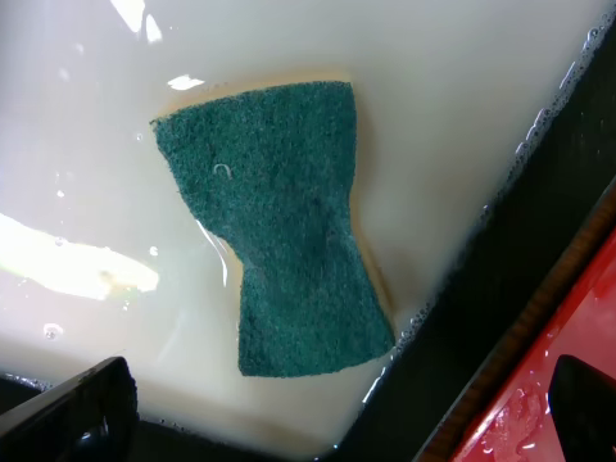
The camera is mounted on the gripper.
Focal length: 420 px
From this vantage point, how far off is point (x=279, y=339) (cm)?
=> 14.9 cm
Is point (x=410, y=144) less than 30 cm out from the lens?
=> yes
How far into the scene is point (x=286, y=155), counting from the camera (cm)?
=> 12.7 cm
